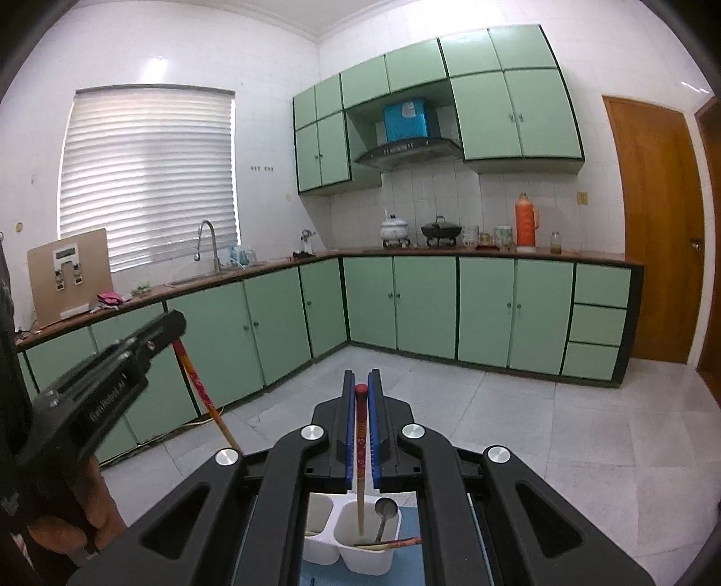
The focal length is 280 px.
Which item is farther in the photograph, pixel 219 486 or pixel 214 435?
pixel 214 435

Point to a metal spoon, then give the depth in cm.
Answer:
(384, 514), 25.4 cm

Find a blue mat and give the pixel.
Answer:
(408,568)

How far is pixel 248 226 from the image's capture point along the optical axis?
2.036m

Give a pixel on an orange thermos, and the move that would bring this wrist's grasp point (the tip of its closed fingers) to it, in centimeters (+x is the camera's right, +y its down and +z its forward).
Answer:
(526, 223), offset (95.7, -52.0, 121.6)

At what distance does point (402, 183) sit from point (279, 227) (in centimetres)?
114.5

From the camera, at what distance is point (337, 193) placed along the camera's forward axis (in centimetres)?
259.3

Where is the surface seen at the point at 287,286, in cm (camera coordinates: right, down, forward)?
(-47.8, -13.9, 176.5)

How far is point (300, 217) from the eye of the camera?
2.455 metres

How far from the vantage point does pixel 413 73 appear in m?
1.418

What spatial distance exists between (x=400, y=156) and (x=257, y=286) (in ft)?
4.501

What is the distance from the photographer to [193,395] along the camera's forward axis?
4.202ft

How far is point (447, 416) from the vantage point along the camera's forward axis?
131.0 cm

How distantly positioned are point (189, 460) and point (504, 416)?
63.77 inches

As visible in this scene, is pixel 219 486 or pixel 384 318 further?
pixel 384 318

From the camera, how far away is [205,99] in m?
1.467

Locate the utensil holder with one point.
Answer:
(361, 557)

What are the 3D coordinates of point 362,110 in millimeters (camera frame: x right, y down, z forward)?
(10, -1624, 1871)

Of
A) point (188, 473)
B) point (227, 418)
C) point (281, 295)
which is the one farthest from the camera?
point (281, 295)

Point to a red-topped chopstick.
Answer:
(361,455)

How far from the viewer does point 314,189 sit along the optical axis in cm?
229.5

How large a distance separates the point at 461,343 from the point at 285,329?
1.160m
